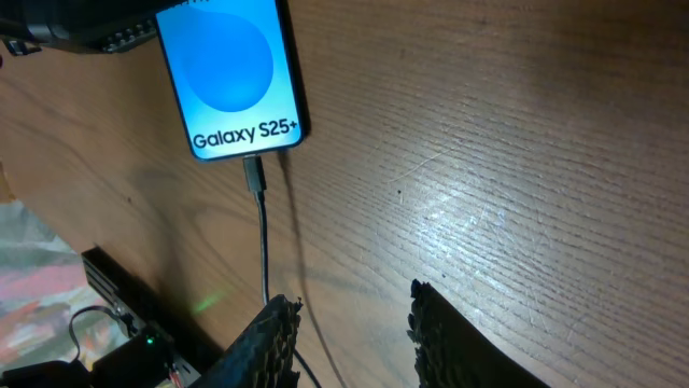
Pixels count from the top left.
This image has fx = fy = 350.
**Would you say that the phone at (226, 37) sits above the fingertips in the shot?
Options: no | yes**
yes

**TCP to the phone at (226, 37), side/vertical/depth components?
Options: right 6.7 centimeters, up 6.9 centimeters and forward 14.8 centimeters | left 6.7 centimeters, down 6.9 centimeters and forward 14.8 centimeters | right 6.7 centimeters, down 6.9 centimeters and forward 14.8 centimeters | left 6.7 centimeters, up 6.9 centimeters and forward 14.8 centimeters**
left 6.7 centimeters, up 6.9 centimeters and forward 14.8 centimeters

